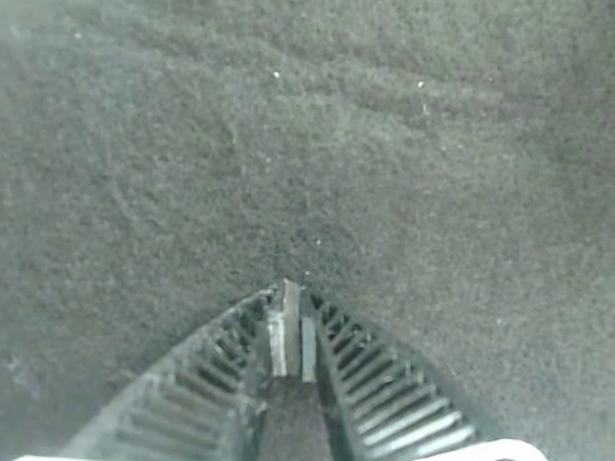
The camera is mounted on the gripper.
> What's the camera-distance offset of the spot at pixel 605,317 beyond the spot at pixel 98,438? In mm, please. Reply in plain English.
Measured from the camera, the spot at pixel 605,317 sits behind the spot at pixel 98,438 by 67 millimeters.
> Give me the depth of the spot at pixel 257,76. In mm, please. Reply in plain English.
The range from the camera to the spot at pixel 257,76 is 145 millimeters.
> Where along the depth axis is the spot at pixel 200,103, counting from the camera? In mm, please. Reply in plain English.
The photo places the spot at pixel 200,103 at a depth of 145 millimeters.
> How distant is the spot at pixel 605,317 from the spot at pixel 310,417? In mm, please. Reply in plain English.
Between the spot at pixel 310,417 and the spot at pixel 605,317, the distance is 84 millimeters.
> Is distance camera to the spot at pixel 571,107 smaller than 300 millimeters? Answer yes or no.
Yes.
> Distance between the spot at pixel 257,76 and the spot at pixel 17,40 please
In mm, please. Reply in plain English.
A straight line from the spot at pixel 257,76 to the spot at pixel 17,40 would be 59 millimeters long.
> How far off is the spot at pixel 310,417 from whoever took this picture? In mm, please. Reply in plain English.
As far as I can tell, the spot at pixel 310,417 is 148 millimeters from the camera.
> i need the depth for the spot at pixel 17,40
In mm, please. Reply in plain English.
The spot at pixel 17,40 has a depth from the camera of 146 millimeters.
